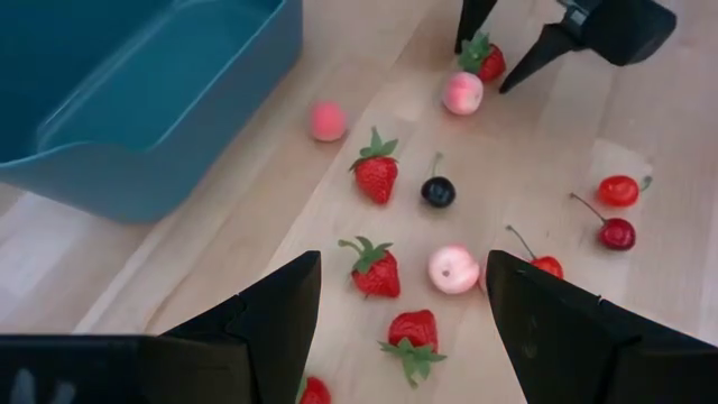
Q1. Scanning the image column by column from left to right, which do you reach first, the red cherry seen at 617,233 or the pink ball seen at 328,113?
A1. The pink ball.

Q2. Which way should I push the strawberry seen at 375,274 to get it closer to the red cherry seen at 617,233: left or right, from the camera's view?
A2. Right.

Q3. If you slide a sheet of paper up over the printed photo from its bottom edge, which of the pink ball seen at 328,113 or the red cherry seen at 617,233 gets hidden first?
A3. The red cherry.

